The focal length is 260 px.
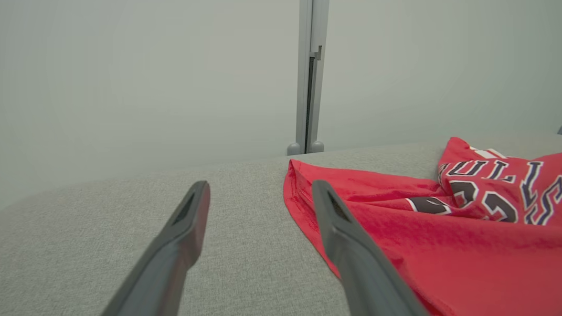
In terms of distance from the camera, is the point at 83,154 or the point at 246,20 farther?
the point at 83,154

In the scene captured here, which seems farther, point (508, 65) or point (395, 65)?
point (508, 65)

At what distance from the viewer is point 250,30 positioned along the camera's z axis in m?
0.62

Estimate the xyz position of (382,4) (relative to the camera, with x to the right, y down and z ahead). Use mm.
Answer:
(248, -375, 648)

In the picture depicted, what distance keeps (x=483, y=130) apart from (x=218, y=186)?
37.63 inches

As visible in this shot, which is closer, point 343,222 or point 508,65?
point 343,222

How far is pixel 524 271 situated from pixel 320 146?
617mm

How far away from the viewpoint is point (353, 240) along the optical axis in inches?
2.99

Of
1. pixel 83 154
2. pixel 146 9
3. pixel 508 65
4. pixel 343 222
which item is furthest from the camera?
pixel 508 65

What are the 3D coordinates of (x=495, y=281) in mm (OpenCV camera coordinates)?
(167, 96, 197)

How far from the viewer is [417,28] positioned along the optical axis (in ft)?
2.27

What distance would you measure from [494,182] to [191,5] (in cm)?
62.6

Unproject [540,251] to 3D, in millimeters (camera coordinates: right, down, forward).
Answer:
(223, 80, 217)

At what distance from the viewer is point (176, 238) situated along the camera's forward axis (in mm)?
70

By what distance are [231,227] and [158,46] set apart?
51.4 centimetres

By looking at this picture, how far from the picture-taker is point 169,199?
32.4 cm

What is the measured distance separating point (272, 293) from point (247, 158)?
1.912 feet

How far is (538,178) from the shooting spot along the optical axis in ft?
0.83

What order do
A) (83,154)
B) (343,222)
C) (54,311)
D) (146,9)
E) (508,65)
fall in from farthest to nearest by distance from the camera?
(508,65)
(83,154)
(146,9)
(54,311)
(343,222)

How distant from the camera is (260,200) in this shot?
0.32 m

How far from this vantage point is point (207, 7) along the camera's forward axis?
1.888 feet

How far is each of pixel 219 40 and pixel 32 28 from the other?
399mm

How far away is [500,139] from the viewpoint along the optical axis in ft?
1.64
